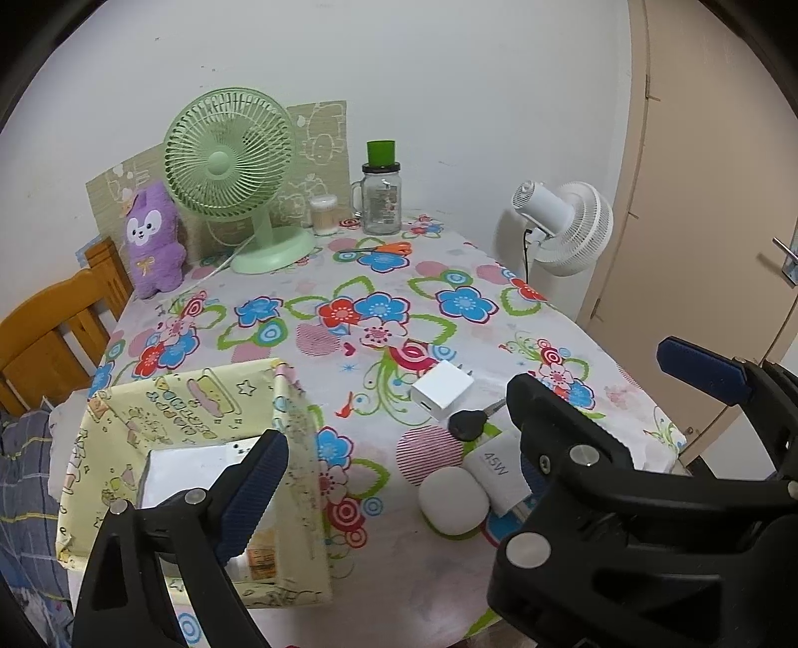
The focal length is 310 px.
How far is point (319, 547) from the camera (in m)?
0.16
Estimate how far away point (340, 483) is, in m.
0.23
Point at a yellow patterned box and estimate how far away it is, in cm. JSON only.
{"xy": [214, 405], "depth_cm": 19.9}
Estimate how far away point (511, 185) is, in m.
0.76
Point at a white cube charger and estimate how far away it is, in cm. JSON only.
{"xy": [439, 392], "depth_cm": 26.6}
